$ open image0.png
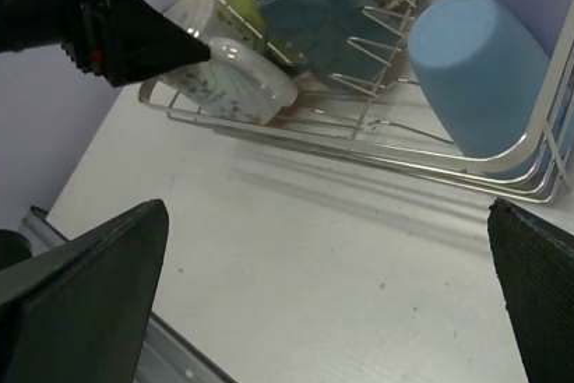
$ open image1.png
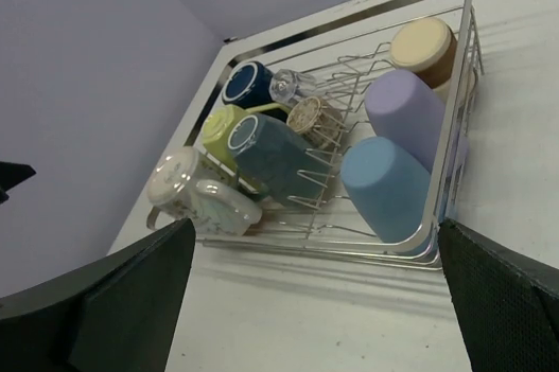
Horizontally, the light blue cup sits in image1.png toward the right.
